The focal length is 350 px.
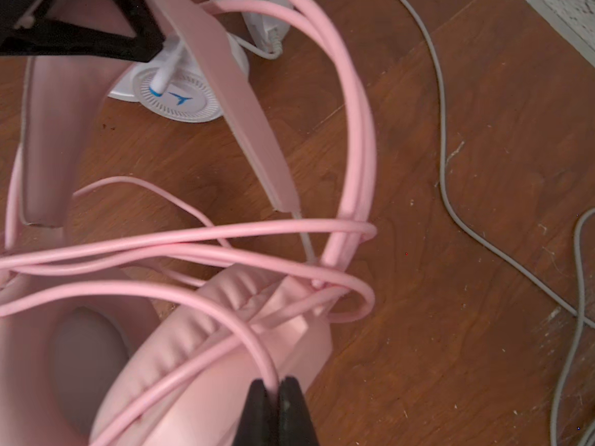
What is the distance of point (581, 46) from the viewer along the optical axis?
0.369 metres

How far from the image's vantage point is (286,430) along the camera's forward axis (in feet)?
0.246

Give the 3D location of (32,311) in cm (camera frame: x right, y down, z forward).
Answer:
(-10.3, 3.2, 12.9)

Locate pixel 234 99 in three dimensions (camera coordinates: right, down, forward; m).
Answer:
(-0.025, -0.045, 0.131)

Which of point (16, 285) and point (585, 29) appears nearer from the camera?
point (16, 285)

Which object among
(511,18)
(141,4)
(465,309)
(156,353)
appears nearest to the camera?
(156,353)

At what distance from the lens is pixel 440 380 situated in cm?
29.2

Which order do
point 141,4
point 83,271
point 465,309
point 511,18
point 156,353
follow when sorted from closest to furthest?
point 156,353 → point 83,271 → point 141,4 → point 465,309 → point 511,18

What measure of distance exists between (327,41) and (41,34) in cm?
12.2

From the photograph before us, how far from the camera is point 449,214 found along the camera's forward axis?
31.4cm

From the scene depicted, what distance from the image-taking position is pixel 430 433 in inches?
11.22

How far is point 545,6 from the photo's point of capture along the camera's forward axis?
15.02 inches

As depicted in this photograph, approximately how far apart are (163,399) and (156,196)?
0.722ft

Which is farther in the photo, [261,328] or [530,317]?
[530,317]

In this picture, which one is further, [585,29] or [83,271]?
[585,29]

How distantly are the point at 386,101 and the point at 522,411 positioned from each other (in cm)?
26.5

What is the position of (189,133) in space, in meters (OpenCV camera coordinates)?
(-0.099, -0.076, 0.302)

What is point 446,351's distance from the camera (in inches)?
11.65

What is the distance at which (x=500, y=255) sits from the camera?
312 millimetres

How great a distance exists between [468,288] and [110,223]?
307 mm

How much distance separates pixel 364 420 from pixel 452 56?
318mm

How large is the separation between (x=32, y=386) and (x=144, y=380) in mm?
53

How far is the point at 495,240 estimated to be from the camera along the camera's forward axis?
31.5 centimetres
